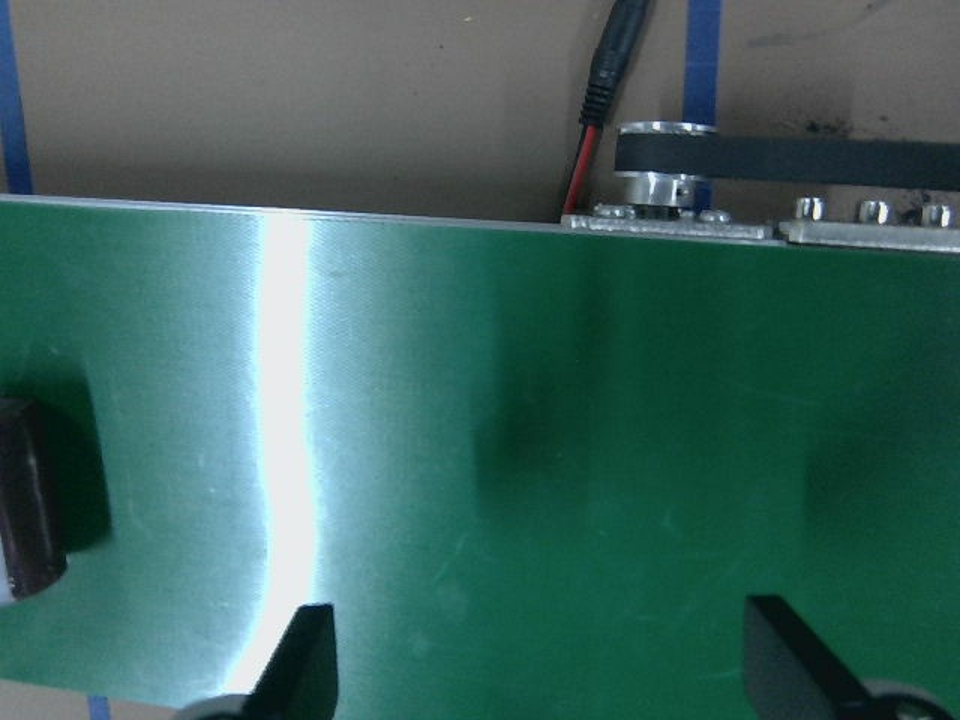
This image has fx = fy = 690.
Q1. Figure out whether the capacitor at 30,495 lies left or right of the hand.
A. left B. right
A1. A

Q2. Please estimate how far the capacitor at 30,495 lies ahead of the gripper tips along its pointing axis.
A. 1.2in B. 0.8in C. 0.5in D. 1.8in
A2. A

